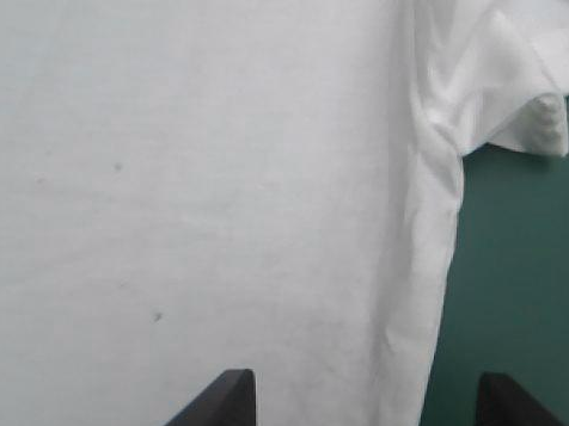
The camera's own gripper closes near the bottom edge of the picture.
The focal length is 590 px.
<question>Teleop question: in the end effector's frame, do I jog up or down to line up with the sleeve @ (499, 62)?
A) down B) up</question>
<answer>B</answer>
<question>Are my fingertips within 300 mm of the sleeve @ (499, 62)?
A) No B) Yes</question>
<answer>B</answer>
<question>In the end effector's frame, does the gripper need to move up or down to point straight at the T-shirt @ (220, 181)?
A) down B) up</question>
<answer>B</answer>
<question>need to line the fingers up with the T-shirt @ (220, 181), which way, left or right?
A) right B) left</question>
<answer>B</answer>
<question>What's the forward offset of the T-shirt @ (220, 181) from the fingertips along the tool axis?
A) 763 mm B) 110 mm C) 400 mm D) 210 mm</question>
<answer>B</answer>
